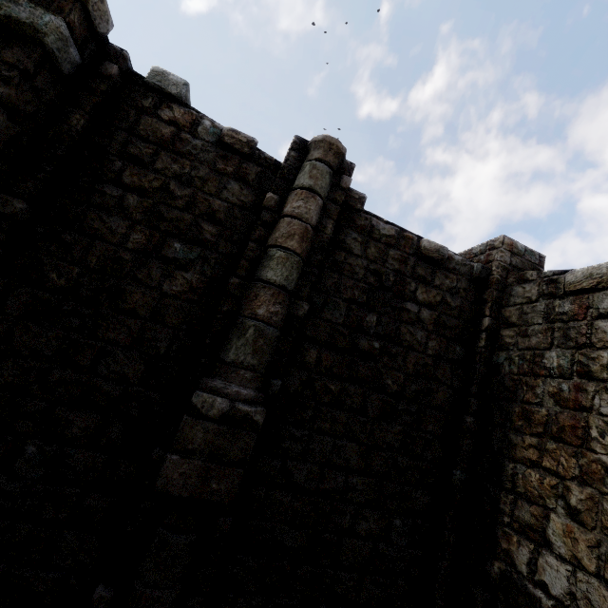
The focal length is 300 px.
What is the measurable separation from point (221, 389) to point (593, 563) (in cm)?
502

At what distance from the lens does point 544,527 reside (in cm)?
422

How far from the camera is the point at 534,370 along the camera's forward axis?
5207 millimetres

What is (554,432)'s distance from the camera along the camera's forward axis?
4562mm

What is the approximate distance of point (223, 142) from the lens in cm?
545

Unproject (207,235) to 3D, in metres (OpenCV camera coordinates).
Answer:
(-1.64, -1.17, 5.17)

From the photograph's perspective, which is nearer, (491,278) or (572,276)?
(572,276)

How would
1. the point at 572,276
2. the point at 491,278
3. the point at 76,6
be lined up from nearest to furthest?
the point at 76,6 < the point at 572,276 < the point at 491,278

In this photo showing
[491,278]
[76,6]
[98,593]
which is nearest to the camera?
[98,593]

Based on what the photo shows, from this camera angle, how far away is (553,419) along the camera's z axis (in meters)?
4.64

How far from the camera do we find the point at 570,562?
384 cm

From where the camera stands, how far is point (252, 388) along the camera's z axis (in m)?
4.40

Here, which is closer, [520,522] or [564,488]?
[564,488]

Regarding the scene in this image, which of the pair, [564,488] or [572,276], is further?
[572,276]

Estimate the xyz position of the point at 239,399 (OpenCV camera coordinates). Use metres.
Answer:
(-0.88, 1.32, 4.19)

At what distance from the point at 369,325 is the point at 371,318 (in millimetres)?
146

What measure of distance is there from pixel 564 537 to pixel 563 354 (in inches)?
99.2

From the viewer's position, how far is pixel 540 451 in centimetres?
464

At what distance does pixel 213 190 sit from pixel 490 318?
593 cm

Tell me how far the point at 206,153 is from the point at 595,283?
22.3 ft

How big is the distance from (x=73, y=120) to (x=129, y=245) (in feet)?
6.54

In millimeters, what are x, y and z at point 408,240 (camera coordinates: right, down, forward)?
(2173, -1320, 6352)

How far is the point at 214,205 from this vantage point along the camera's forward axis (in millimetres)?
5289
